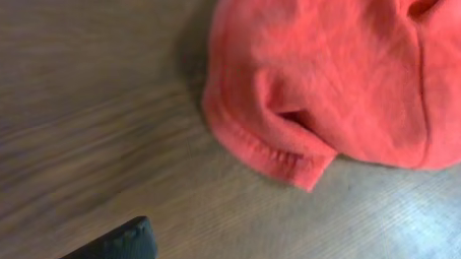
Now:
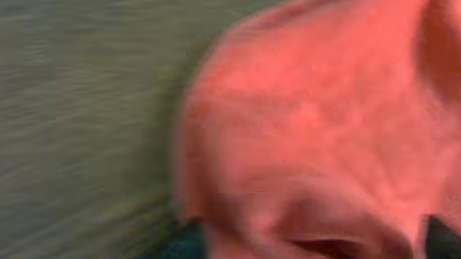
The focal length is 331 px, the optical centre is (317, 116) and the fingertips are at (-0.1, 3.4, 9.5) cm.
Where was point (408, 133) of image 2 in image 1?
[353, 57]
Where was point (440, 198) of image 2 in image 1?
[370, 99]
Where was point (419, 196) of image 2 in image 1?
[359, 95]
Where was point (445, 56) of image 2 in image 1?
[380, 8]
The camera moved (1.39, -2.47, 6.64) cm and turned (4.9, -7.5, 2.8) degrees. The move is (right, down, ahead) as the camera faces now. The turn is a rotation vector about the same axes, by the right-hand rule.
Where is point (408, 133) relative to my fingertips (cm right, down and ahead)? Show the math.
Same point in image 1: (353, 57)
Lens distortion: small
With the camera's turn undone = (353, 57) rotated by (-4.9, 7.5, -2.8) degrees = (395, 82)
Disparity in y = 82 - 133 = -51 px
Pixels from centre = 82 - 116 = -34 px
Depth = (focal length · move down - pixels from centre · move ahead) / disparity = (331 · (-2.47) - (-34) · 6.64) / (-51) = (-817.57 - (-225.76)) / (-51) = -591.81 / (-51) = 11.6 cm
Right of the camera = (x - centre x) · depth / focal length = (408 - 317) · 11.6 / 331 = 3.2 cm
Down from the camera = (y - centre y) · depth / focal length = (133 - 116) · 11.6 / 331 = 0.6 cm
From the fingertips = (right, down, depth) - fingertips = (3.2, 0.6, 11.6) - (-0.1, 3.4, 9.5) = (3.3, -2.8, 2.1) cm
Between the fingers? no
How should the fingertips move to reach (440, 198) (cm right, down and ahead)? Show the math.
Same point in image 1: (370, 99)
Lens distortion: small
With the camera's turn undone = (370, 99) rotated by (-4.9, 7.5, -2.8) degrees = (415, 124)
Disparity in y = 124 - 198 = -74 px
Pixels from centre = 124 - 116 = 8 px
Depth = (focal length · move down - pixels from centre · move ahead) / disparity = (331 · (-2.47) - 8 · 6.64) / (-74) = (-817.57 - 53.12) / (-74) = -870.69 / (-74) = 11.8 cm
Right of the camera = (x - centre x) · depth / focal length = (440 - 317) · 11.8 / 331 = 4.4 cm
Down from the camera = (y - centre y) · depth / focal length = (198 - 116) · 11.8 / 331 = 2.9 cm
From the fingertips = (right, down, depth) - fingertips = (4.4, 2.9, 11.8) - (-0.1, 3.4, 9.5) = (4.5, -0.5, 2.3) cm
Between the fingers? no
